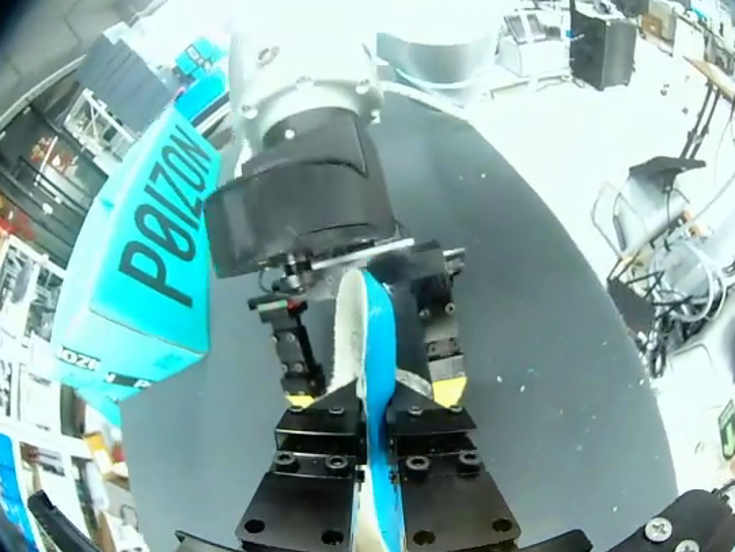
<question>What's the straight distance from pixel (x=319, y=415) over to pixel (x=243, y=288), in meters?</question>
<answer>0.245 meters.</answer>
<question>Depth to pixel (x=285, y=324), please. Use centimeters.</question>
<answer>17.8 centimeters.</answer>
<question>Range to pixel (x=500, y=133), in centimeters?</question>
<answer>116.3 centimeters.</answer>
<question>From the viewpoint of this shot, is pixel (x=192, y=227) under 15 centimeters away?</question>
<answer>No.</answer>
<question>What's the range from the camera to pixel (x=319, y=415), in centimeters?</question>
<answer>8.7 centimeters.</answer>
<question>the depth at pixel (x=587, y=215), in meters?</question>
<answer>0.797 meters.</answer>
